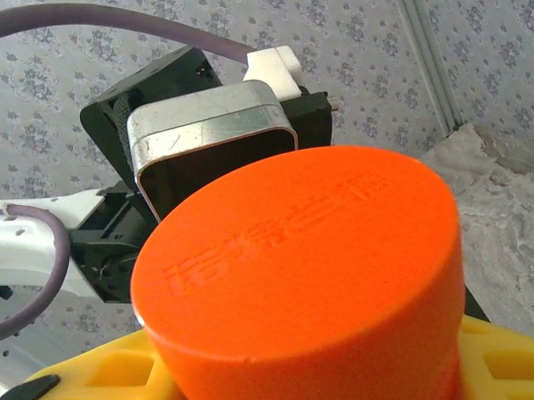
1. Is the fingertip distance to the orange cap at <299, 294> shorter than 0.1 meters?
yes
